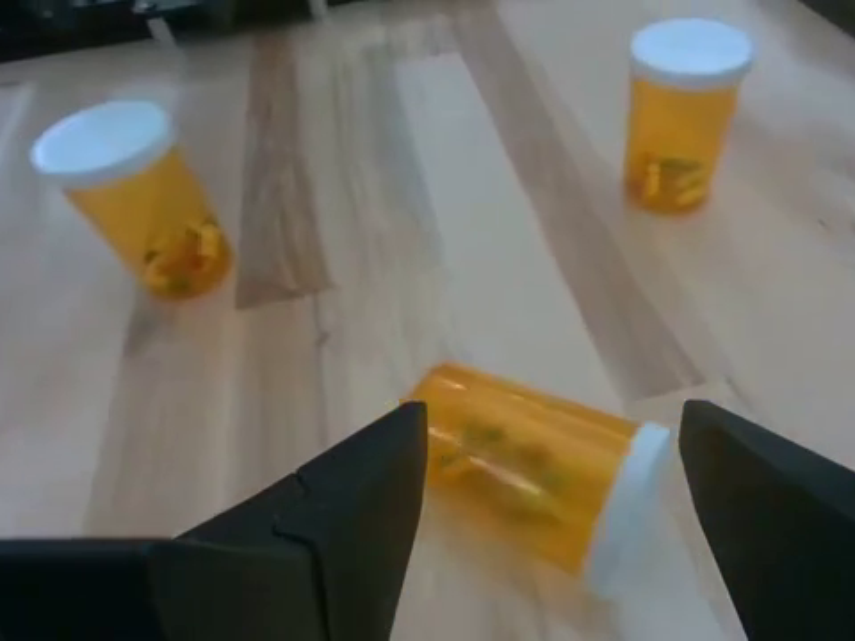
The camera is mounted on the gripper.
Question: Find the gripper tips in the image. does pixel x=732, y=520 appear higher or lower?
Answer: lower

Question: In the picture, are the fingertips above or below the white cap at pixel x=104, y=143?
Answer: below

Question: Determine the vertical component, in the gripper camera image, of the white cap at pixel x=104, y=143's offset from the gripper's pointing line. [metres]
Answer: up: 0.045 m

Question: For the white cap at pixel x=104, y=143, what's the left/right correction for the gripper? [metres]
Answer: left: 0.148 m

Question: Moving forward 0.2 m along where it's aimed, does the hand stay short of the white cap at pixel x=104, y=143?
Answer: no

